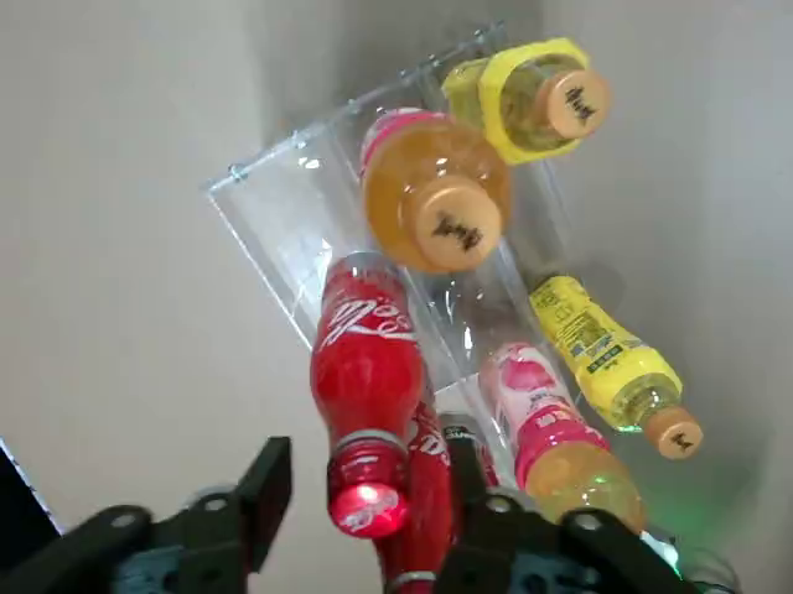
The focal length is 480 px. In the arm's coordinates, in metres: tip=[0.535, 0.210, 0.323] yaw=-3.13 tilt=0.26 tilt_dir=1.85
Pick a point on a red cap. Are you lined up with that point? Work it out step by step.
Red cap: pixel (367, 470)
Going straight down, the gripper lands at: (373, 459)
Offset right in the image ≈ -0.002 m
Offset up in the image ≈ -0.001 m
Image right, in the arm's axes = (cos(yaw), sin(yaw)) = (cos(-3.13), sin(-3.13)) = (-1.000, -0.012)
Image up, in the arm's axes = (-sin(yaw), cos(yaw)) = (0.012, -1.000)
Move = offset right × image right + offset up × image up = -0.002 × (-1.000, -0.012) + (-0.001) × (0.012, -1.000) = (0.002, 0.001) m
Goal = tip + move = (0.535, 0.210) + (0.002, 0.001) = (0.537, 0.211) m
Distance to move = √(0.002² + 0.001²) = 0.002 m
Lined up (within 0.02 m)? 0.002 < 0.02, so yes
